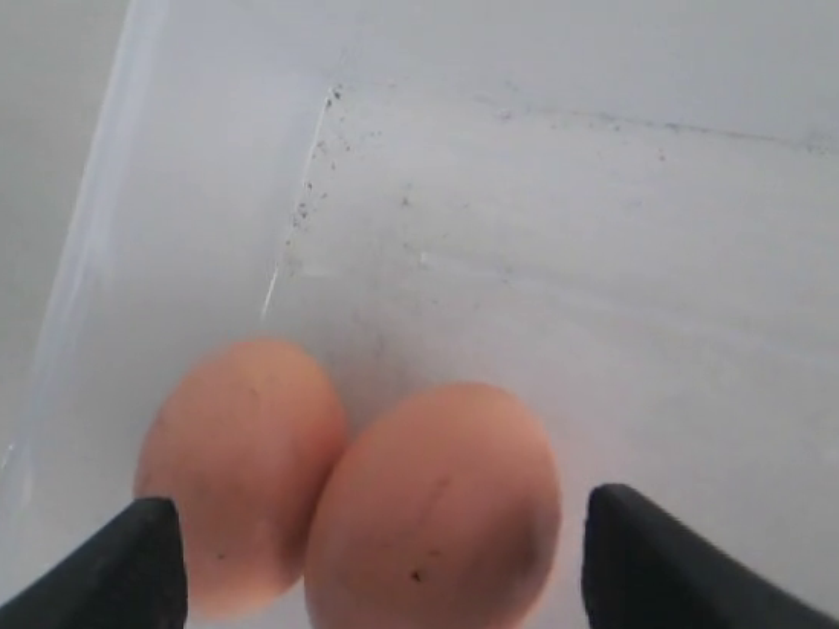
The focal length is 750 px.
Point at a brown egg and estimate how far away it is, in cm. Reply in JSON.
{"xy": [243, 446], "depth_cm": 13.9}
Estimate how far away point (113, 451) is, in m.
0.202
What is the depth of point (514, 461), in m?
0.126
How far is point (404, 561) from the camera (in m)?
0.120
